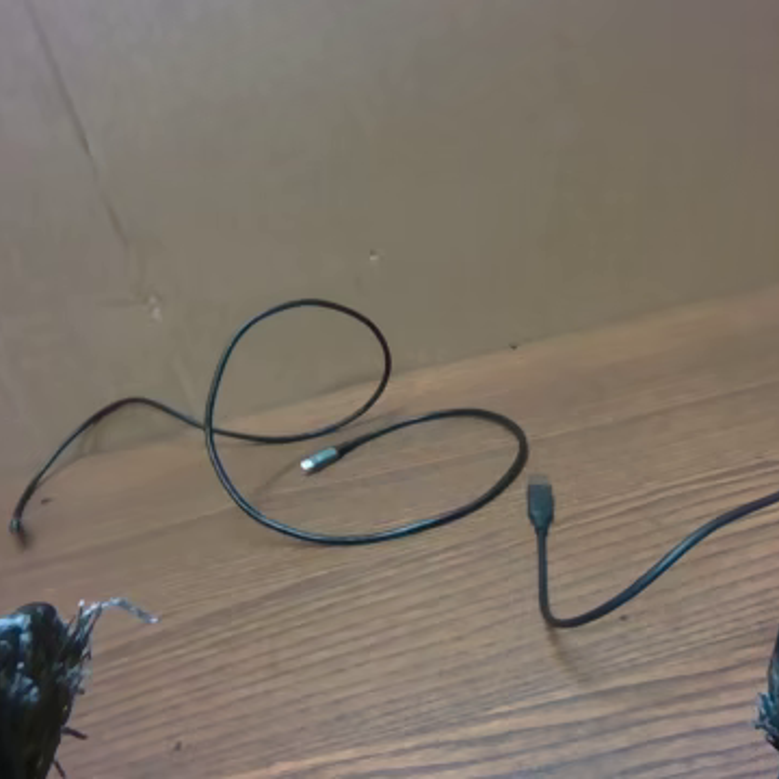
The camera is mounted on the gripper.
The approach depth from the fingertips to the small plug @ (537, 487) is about 11.6 in.
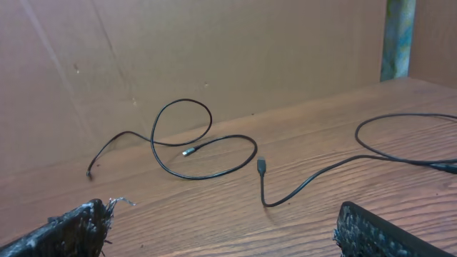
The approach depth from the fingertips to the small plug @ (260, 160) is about 11.6 in.
